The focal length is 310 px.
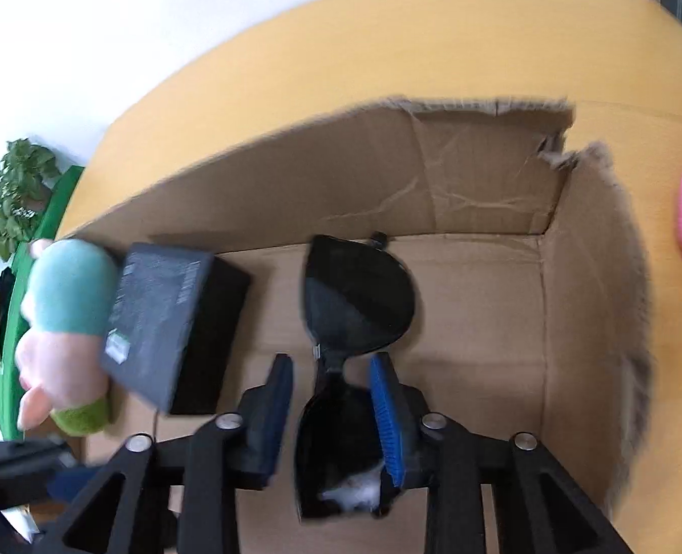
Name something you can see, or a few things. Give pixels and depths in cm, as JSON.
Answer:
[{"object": "flat black box", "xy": [158, 319], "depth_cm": 15.8}, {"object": "yellow table", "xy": [431, 41], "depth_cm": 22.2}, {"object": "open cardboard box", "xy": [431, 172], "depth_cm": 11.0}]

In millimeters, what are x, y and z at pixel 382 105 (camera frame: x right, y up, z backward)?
(14, 56, -91)

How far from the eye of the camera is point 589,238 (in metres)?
0.074

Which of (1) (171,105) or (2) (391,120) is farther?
(1) (171,105)

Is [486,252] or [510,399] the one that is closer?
[510,399]

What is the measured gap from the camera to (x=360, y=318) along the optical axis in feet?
0.428

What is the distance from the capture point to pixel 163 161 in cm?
33.1

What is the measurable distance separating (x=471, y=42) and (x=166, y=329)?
33.2 centimetres

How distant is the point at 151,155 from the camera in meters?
0.358

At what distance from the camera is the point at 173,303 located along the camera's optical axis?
15.8 cm

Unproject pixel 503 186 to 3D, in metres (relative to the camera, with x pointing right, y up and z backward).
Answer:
(0.063, 0.035, -0.104)

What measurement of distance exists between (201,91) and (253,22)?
0.676ft

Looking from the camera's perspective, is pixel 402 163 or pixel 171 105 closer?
pixel 402 163

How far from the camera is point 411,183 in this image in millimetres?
119

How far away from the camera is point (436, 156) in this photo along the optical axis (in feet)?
0.335

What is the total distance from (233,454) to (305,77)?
322 millimetres

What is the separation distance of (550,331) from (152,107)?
0.689 meters

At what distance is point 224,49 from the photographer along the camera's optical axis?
42.4 cm
